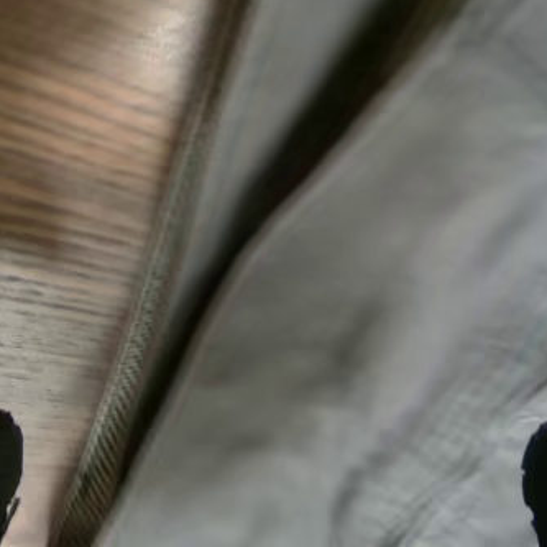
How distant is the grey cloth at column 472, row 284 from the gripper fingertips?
That's about 8.7 centimetres.
